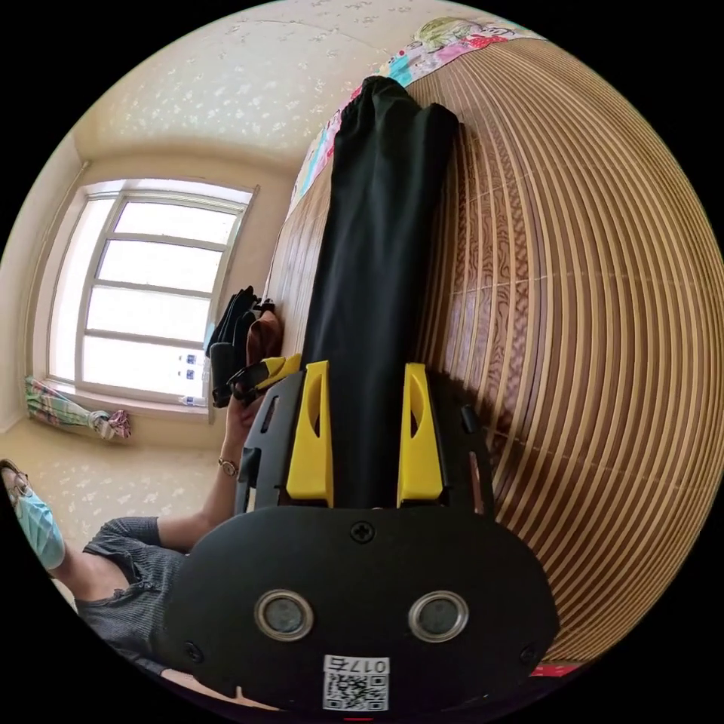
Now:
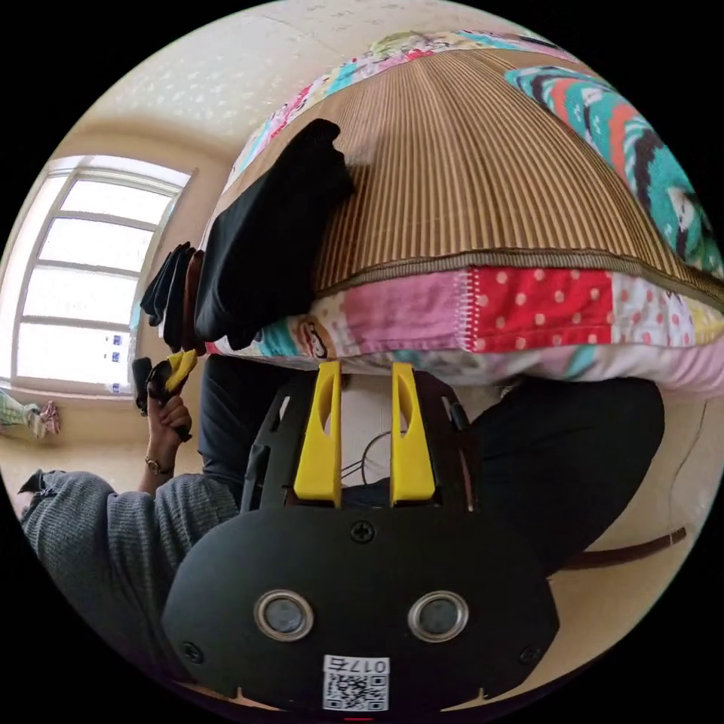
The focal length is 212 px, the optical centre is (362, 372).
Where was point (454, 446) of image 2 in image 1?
on the gripper
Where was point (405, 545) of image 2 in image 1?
on the gripper
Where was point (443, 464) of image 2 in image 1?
on the gripper
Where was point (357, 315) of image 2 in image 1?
hidden
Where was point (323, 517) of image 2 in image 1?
on the gripper
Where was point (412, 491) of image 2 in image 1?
on the gripper
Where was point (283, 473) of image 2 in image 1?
on the gripper
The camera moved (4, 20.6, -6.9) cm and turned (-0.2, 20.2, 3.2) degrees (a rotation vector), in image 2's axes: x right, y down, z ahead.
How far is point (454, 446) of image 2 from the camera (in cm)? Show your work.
Match in image 1: it moves with the camera, so can't triangulate
Depth ≈ 7.2 cm
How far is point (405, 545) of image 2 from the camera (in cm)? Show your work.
Match in image 1: it moves with the camera, so can't triangulate
Depth ≈ 4.1 cm
